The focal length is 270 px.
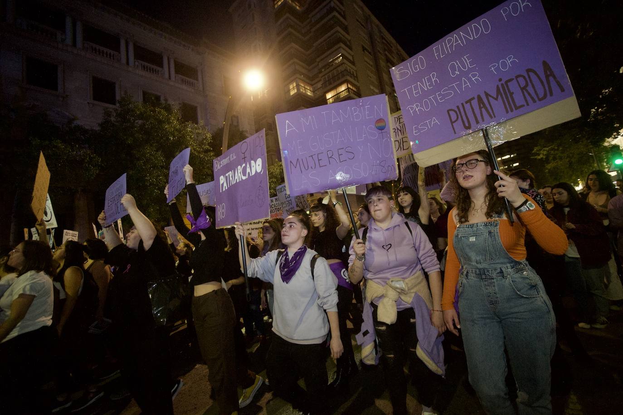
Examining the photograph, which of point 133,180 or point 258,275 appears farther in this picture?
point 133,180

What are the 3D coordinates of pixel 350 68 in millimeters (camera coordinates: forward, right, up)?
(37031, 5471, 19384)

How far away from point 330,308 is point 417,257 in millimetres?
1024

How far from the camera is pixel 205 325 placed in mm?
2875

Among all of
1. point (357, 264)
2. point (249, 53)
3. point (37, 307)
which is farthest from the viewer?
point (249, 53)

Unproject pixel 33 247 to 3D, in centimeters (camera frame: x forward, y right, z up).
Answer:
(329, -344, -49)

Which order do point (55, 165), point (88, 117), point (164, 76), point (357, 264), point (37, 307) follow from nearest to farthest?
point (357, 264)
point (37, 307)
point (55, 165)
point (88, 117)
point (164, 76)

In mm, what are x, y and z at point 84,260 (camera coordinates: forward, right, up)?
(4395, -3756, -882)

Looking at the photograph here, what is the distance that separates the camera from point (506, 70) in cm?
218

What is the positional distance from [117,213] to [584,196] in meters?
11.4

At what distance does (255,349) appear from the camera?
16.7 feet

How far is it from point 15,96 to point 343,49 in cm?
3419

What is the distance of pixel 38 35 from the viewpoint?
48.7 feet

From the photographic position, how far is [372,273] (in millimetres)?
2803

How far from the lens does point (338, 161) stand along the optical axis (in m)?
2.98

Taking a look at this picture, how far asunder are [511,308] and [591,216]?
3442 mm

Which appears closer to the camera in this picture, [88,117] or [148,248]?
[148,248]

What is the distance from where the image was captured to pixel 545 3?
8164mm

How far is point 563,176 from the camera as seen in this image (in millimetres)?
29406

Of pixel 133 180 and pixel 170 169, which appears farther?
pixel 133 180

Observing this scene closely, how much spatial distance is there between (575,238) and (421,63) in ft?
12.2

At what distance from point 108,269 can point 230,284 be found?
7.91 ft

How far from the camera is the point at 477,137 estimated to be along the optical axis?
7.51 feet
